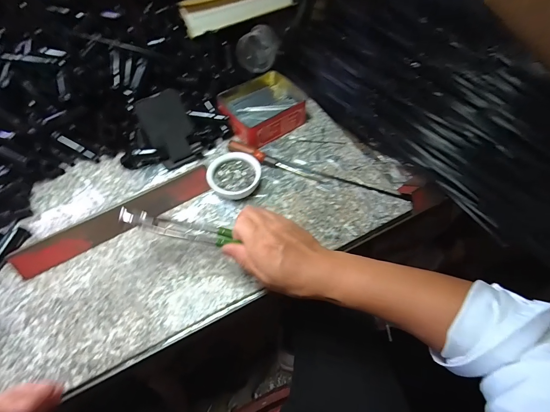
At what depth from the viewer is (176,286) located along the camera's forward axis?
1.174ft

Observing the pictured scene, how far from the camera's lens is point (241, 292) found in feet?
1.158

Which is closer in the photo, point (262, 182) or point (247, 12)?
point (262, 182)

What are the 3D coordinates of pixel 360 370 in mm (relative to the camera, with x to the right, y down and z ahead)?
(130, 251, 451)

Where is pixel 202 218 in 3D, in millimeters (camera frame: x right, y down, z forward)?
(-101, 18, 409)

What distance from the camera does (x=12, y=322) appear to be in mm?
335

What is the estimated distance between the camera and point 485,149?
16.43 inches

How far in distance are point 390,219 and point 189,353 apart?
76.7cm

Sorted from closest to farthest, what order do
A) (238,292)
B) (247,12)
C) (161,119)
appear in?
(238,292) → (161,119) → (247,12)

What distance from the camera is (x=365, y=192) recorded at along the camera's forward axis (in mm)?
433

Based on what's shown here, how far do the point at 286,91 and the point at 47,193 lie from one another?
41.5cm

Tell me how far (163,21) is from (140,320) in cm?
48.9

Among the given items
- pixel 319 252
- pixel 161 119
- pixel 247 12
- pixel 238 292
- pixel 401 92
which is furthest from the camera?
pixel 247 12

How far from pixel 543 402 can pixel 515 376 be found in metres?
0.026

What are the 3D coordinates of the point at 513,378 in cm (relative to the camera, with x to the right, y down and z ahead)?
(18.2, 13.2, 22.6)

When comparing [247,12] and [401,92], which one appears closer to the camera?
[401,92]

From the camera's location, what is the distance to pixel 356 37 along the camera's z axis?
0.531 m

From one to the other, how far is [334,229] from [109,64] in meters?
0.417

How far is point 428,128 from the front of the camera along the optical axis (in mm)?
444

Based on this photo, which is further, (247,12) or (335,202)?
(247,12)

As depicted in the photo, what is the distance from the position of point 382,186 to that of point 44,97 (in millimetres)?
520

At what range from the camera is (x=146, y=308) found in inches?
13.52

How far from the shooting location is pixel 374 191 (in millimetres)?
434
